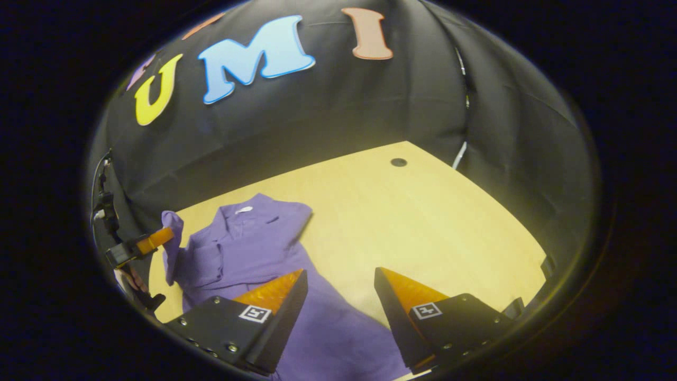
Next: the spot at pixel (333,198) or the spot at pixel (361,119), which is closer to the camera? the spot at pixel (333,198)
Depth comparison between the spot at pixel (455,211) and the spot at pixel (381,69): which is farther? the spot at pixel (381,69)
If I drew a straight line from the spot at pixel (333,198) to the spot at pixel (381,69), how long would it be? No need to be exact. roughly 508 millimeters
How far from the camera would you say the spot at pixel (395,69) is? No need to be exact. roughly 414 millimeters
Please determine whether the spot at pixel (349,188) is closer to the camera than the spot at pixel (309,271). no
Please estimate how far the spot at pixel (309,271) lies from the spot at pixel (349,188). No need to be exact. roughly 268 millimeters
